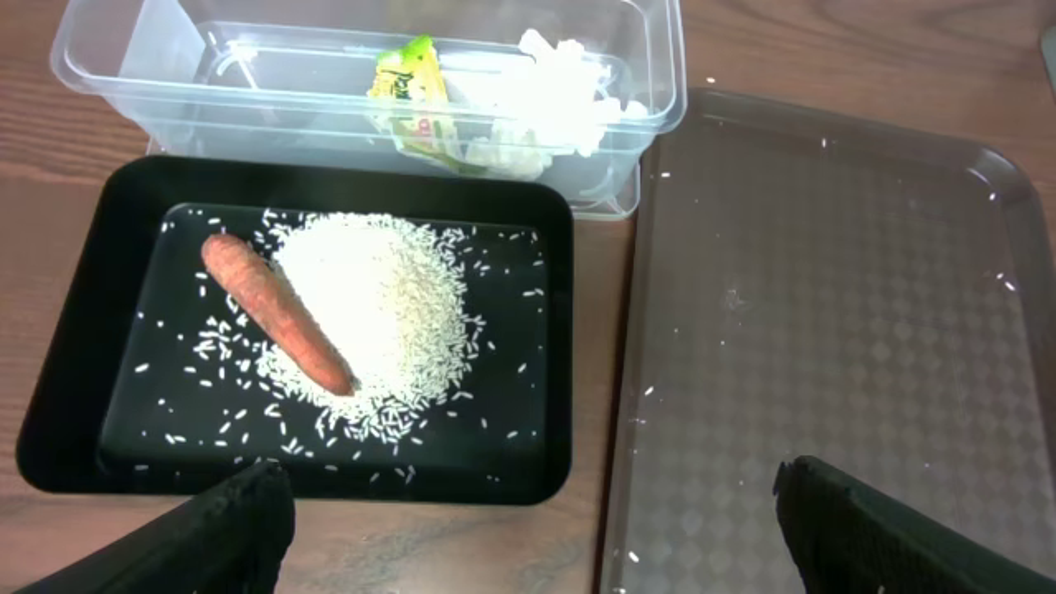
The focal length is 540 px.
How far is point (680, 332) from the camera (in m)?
0.348
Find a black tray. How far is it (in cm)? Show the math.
Location: (104, 413)
Edge pixels: (60, 322), (570, 337)
Size in pixels = sqrt((570 - 60)^2 + (337 - 322)^2) = 510 px
Actual size ≈ 27.7 cm
Distance = focal length * actual size / size in pixels = 540 * 27.7 / 510 = 29.3 cm
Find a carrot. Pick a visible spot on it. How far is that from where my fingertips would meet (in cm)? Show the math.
Where the fingertips would meet: at (526, 487), depth ≈ 9.5 cm
Carrot: at (236, 266), depth ≈ 31.0 cm
Ahead = object depth - fingertip depth = 31.0 - 9.5 = 21.5 cm
Right of the fingertips ≈ -17.1 cm
Down from the fingertips ≈ -5.2 cm
Straight-line distance = sqrt(ahead^2 + right^2 + down^2) = sqrt(21.5^2 + (-17.1)^2 + (-5.2)^2) = 28.0 cm
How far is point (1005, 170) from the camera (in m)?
0.406
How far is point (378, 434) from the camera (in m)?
0.309
